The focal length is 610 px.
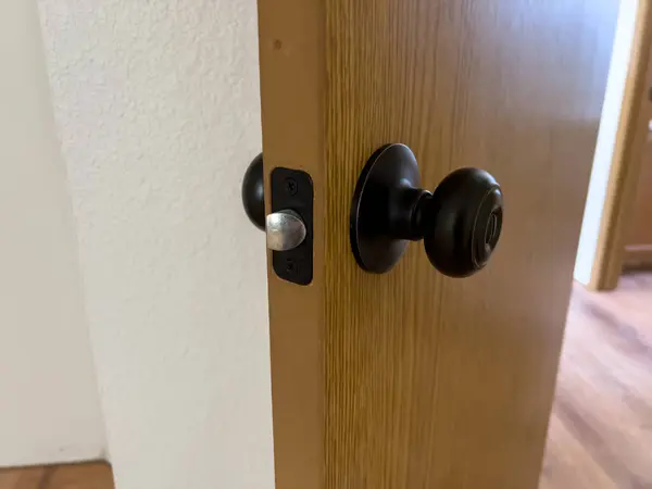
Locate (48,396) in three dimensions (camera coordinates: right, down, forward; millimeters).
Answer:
(-540, 295, 1181)

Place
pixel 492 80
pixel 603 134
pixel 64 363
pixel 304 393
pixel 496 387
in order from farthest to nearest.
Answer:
pixel 603 134 → pixel 64 363 → pixel 496 387 → pixel 492 80 → pixel 304 393

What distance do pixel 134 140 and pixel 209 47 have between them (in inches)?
5.1

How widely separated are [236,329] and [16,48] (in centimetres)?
60

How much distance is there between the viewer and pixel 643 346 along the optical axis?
1938 millimetres

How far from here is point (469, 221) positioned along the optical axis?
33 cm

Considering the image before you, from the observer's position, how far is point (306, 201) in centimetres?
29

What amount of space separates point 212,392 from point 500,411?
36 centimetres

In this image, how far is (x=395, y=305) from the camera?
375mm

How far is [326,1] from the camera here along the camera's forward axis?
0.26 meters

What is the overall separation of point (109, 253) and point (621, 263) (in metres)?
2.09

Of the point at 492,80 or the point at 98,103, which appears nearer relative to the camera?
the point at 492,80

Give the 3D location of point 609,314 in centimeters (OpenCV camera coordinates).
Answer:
(100, 25, 213)

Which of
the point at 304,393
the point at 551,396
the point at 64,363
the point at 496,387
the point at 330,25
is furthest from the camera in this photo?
the point at 64,363

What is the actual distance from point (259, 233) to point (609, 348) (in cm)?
161

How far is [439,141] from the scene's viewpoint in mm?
378

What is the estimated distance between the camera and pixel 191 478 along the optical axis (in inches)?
32.4

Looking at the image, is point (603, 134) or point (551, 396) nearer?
point (551, 396)

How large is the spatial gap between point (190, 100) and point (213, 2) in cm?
10

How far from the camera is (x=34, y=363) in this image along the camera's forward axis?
1.16m

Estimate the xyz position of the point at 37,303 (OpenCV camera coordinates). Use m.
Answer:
(-0.53, 0.11, 1.11)

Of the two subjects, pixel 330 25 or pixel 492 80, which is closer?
pixel 330 25

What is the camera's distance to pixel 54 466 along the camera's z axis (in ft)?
4.07
